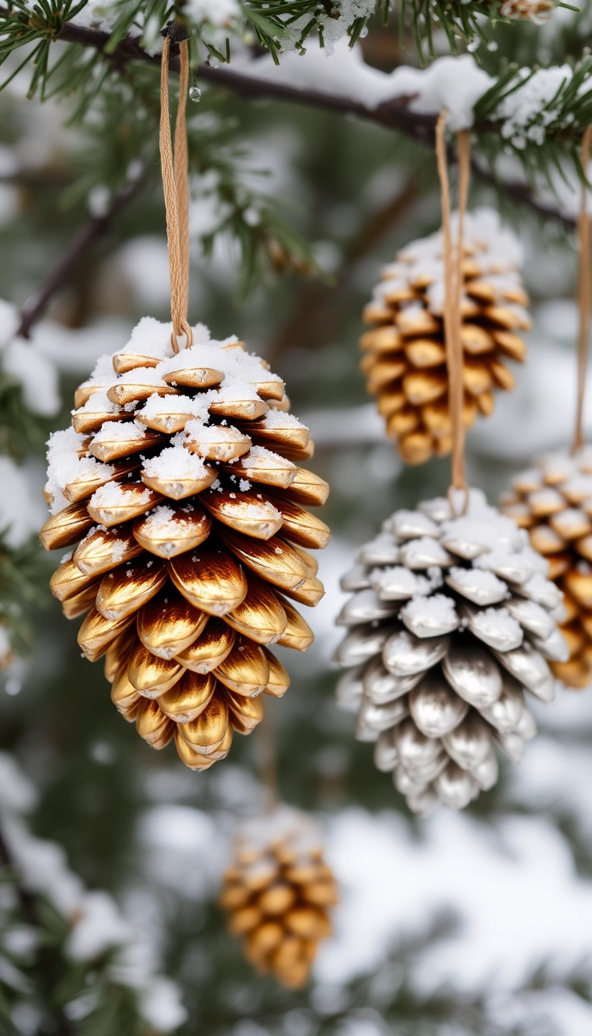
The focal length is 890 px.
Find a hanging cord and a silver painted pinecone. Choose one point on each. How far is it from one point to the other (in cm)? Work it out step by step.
Hanging cord: at (454, 300), depth ≈ 19.3 cm
Silver painted pinecone: at (447, 647), depth ≈ 18.0 cm
Gap across the image ≈ 7.4 cm
Depth gap = 19.3 − 18.0 = 1.3 cm
Total distance = √(gap across the image² + depth gap²) = √(7.4² + 1.3²) = 7.5 cm
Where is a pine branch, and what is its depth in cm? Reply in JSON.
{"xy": [315, 99], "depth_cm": 20.8}
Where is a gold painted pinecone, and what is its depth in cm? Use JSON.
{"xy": [186, 536], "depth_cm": 14.4}
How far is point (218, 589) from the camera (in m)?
0.145
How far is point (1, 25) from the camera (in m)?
0.146
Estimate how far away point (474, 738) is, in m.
0.182
